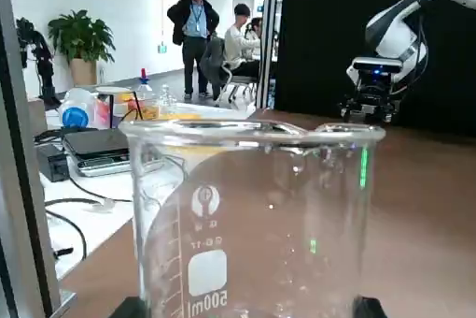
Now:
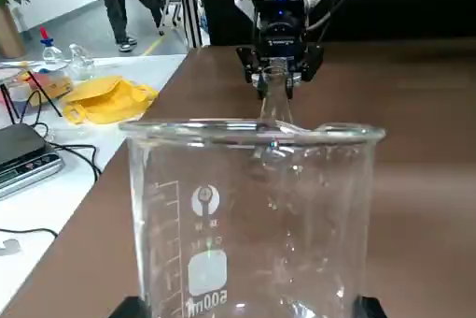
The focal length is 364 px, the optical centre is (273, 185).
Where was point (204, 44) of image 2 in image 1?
[269, 107]
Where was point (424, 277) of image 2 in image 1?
[464, 292]
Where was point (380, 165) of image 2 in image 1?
[424, 212]
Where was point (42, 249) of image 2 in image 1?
[130, 214]
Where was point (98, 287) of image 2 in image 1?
hidden
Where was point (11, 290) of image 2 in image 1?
[105, 234]
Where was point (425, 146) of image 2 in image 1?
[464, 207]
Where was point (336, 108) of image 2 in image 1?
[384, 168]
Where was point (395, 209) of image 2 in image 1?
[437, 244]
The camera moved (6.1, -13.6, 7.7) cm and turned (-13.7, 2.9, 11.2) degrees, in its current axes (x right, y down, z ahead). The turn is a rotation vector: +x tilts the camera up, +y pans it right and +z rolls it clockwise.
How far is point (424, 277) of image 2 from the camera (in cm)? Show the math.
Same point in image 1: (464, 292)
Lens distortion: small
Without the rotation = (464, 292) rotated by (13.7, -2.9, -11.2) degrees = (444, 166)
Shift in y = 166 - 277 = -111 px
Pixels from centre = 166 - 185 = -19 px
Depth = (focal length * move down - pixels from centre * move ahead) / shift = (364 * (-13.6) - (-19) * 7.7) / (-111) = (-4950.4 - (-146.3)) / (-111) = -4804.1 / (-111) = 43.3 cm
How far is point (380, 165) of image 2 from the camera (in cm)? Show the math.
Same point in image 1: (424, 212)
Lens distortion: small
Without the rotation = (424, 212) rotated by (13.7, -2.9, -11.2) degrees = (400, 97)
Shift in y = 97 - 165 = -68 px
Pixels from centre = 97 - 185 = -88 px
Depth = (focal length * move down - pixels from centre * move ahead) / shift = (364 * (-13.6) - (-88) * 7.7) / (-68) = (-4950.4 - (-677.6)) / (-68) = -4272.8 / (-68) = 62.8 cm
